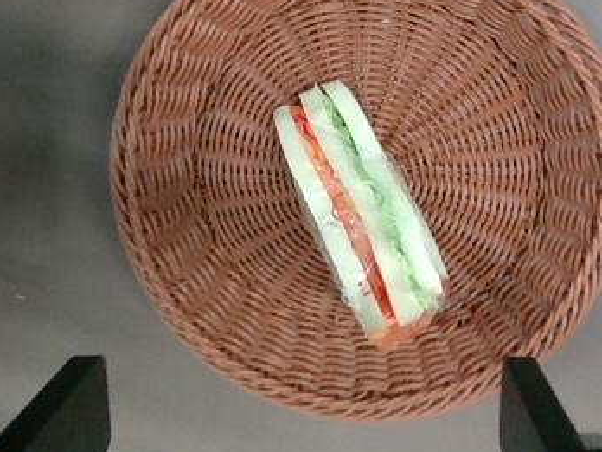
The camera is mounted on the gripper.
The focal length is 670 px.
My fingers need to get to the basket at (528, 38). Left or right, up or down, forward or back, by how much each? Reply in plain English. Go 107 mm to the right, 79 mm up and 223 mm forward.
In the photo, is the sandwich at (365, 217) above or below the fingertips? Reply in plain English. In the photo, the sandwich at (365, 217) is above the fingertips.
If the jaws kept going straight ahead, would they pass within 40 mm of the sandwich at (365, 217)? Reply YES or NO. YES
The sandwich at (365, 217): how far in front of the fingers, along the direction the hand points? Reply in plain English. I'd say 177 mm.
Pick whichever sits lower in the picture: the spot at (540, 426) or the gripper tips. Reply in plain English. In the picture, the spot at (540, 426) appears lower than the gripper tips.
